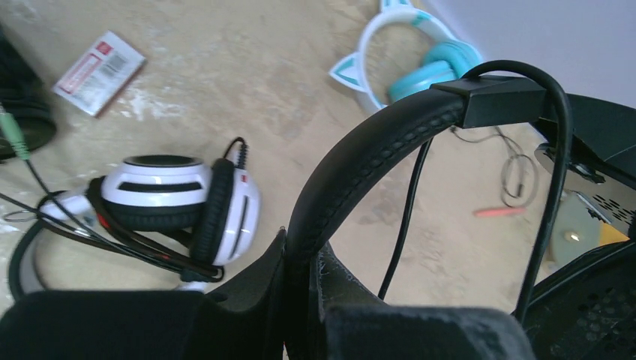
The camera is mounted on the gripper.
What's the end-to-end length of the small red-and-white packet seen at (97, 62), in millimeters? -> 76 mm.
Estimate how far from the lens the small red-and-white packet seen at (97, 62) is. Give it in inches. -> 11.6 in.
